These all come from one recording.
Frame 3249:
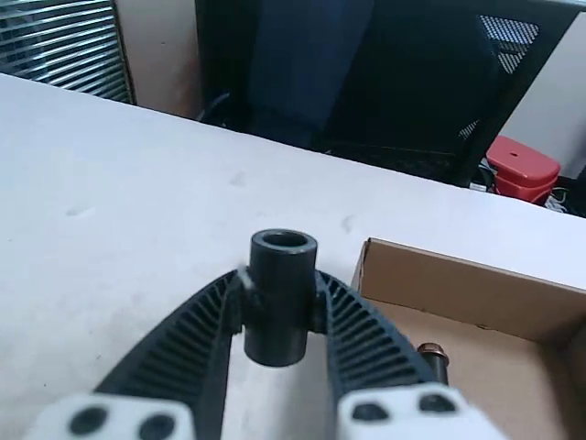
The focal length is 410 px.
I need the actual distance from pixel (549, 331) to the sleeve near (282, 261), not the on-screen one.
My estimate is 0.233 metres.
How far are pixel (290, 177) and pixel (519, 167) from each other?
approx 0.961 metres
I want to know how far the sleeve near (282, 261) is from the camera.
Roughly 0.120 metres.
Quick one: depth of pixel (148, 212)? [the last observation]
Somewhere near 0.331 metres.
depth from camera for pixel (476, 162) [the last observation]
Depth: 0.639 metres.
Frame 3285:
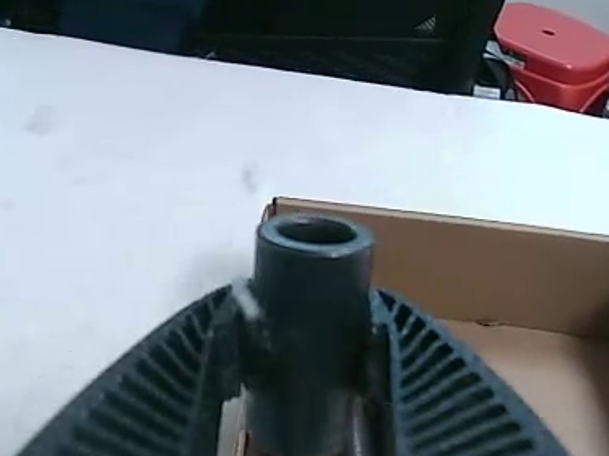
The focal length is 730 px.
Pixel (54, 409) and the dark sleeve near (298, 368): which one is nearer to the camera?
Should be the dark sleeve near (298, 368).
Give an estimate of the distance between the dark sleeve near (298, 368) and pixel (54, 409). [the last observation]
About 0.147 metres apart.
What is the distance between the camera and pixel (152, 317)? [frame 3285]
Around 0.281 metres.
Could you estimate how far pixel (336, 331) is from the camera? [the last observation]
It's roughly 0.125 metres from the lens.
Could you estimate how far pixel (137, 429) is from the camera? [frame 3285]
0.097 metres.
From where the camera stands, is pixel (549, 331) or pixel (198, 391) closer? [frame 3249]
Pixel (198, 391) is closer.
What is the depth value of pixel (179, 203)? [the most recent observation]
I'd estimate 0.335 metres.
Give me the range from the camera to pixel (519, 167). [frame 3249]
That's 1.140 metres.
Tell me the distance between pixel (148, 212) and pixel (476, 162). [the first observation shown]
My estimate is 0.505 metres.
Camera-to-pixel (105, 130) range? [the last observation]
It's 0.374 metres away.
